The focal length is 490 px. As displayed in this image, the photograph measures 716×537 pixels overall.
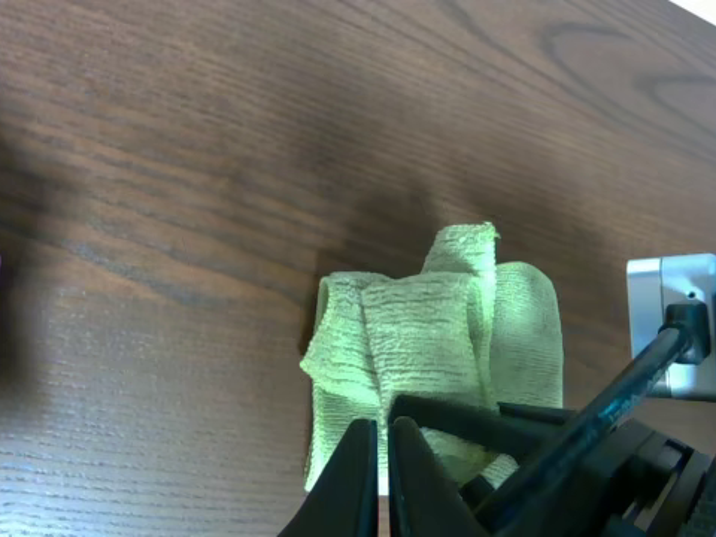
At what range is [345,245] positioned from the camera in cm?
27.3

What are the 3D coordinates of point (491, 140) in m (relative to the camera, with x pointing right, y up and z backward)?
(0.090, 0.086, -0.324)

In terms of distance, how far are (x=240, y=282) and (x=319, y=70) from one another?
0.14 metres

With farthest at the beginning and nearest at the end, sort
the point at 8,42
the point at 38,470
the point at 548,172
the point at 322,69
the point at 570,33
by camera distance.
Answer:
1. the point at 570,33
2. the point at 548,172
3. the point at 322,69
4. the point at 8,42
5. the point at 38,470

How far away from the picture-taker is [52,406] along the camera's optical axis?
213mm

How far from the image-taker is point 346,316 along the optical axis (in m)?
0.22

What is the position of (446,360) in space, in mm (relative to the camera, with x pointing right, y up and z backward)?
(35, -36, -188)

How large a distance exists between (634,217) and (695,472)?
259 mm

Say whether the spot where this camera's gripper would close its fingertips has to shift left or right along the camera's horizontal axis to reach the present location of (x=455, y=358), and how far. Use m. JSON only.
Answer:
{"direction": "right", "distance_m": 0.036}

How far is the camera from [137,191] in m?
0.24

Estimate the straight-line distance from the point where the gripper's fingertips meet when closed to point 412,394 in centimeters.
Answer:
10.0

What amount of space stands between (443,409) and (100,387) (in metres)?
0.15

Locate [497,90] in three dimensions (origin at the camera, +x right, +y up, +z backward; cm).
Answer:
(9.8, 12.4, -33.4)

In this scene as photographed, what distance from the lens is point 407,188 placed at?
0.29 metres

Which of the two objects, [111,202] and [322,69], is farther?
[322,69]

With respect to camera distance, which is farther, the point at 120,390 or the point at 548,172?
the point at 548,172

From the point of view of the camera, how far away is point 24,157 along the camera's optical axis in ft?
0.75

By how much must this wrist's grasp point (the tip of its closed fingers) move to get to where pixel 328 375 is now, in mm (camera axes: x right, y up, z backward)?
(-16, -15, -126)

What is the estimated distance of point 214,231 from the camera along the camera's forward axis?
0.25m

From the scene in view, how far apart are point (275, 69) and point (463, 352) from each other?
0.639 feet

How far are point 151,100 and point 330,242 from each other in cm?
11.8

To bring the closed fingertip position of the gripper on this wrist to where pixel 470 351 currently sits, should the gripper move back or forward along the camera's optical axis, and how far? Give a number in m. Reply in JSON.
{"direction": "forward", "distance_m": 0.094}

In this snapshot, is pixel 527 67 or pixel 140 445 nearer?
pixel 140 445

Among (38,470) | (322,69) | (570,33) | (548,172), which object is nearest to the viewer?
(38,470)

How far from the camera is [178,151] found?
0.826 feet

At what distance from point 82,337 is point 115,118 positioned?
0.356ft

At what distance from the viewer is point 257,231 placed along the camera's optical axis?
258 mm
